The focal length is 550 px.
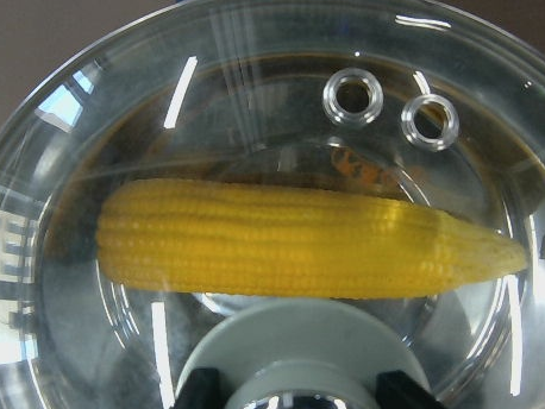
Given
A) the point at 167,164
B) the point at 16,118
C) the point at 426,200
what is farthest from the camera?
the point at 426,200

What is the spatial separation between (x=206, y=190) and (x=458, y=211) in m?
0.11

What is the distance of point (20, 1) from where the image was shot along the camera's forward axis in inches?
11.81

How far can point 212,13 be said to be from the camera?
17.6 centimetres

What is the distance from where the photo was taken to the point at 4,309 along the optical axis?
7.90 inches

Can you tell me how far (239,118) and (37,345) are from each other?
0.390 ft

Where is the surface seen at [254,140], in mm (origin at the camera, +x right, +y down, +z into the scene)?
(-8, -28, 239)

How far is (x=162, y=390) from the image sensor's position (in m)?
0.25

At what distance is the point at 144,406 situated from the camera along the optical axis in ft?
0.80

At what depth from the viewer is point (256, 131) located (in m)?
0.23

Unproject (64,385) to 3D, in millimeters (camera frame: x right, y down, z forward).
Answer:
(-83, 72, 220)

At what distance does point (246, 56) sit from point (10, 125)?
82 mm

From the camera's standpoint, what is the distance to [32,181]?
0.19 meters

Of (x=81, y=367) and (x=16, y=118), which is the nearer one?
(x=16, y=118)

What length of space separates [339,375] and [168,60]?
0.12 m

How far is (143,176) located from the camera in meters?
0.22

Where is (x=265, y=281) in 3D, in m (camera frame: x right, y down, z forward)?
(-0.003, 0.031, 0.221)

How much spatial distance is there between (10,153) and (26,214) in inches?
0.97

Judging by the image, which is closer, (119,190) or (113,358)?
(119,190)

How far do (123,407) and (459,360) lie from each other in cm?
15.6

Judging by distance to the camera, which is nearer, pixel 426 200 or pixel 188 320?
pixel 426 200

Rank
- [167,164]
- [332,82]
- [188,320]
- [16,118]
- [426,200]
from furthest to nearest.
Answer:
[188,320]
[426,200]
[167,164]
[332,82]
[16,118]

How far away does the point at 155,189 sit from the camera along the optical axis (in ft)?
0.73
